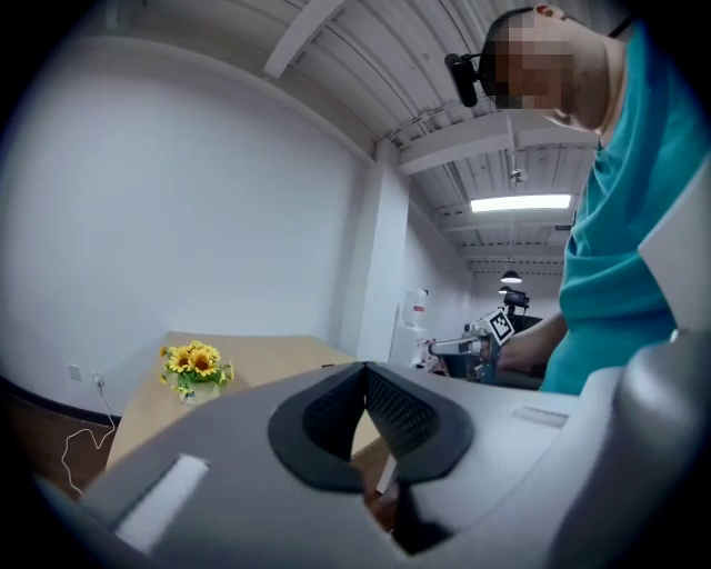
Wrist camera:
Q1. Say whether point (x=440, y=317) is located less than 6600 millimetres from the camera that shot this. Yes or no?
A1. Yes

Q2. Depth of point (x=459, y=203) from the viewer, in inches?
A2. 95.0

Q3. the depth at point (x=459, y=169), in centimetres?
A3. 173.8

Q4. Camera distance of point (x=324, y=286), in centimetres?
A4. 138.2

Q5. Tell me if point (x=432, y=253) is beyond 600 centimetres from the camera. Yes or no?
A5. No

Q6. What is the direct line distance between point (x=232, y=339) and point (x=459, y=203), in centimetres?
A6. 337.4

